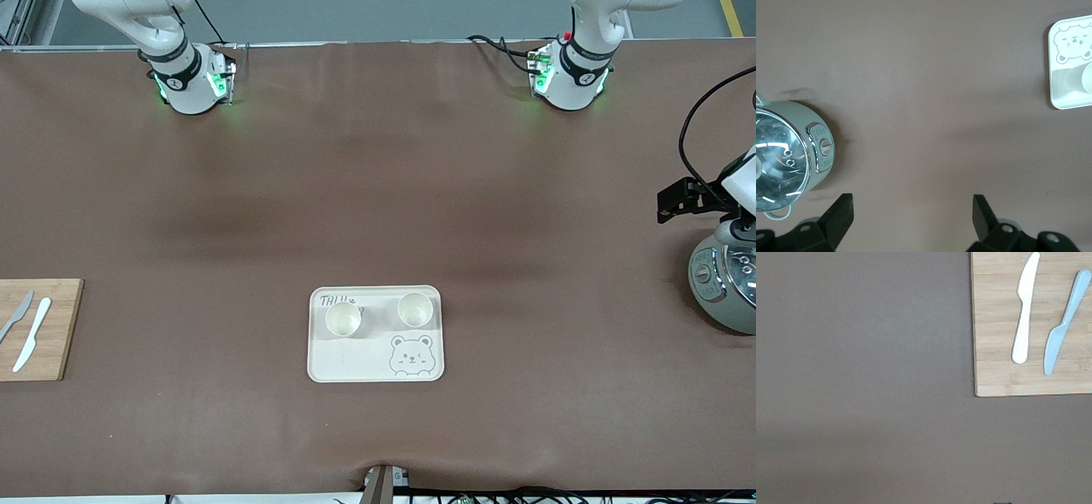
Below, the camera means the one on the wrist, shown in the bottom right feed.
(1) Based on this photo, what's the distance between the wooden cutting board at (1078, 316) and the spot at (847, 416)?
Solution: 38.7 centimetres.
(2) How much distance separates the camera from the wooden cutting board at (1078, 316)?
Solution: 64.5 centimetres.
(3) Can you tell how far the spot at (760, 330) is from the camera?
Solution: 61.5 centimetres.
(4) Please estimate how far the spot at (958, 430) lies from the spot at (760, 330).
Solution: 34.1 centimetres.
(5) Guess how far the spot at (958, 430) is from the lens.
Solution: 64.5 centimetres.
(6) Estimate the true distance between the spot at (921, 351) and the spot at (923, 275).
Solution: 11.9 centimetres.
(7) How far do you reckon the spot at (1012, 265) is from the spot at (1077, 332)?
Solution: 14.4 centimetres.
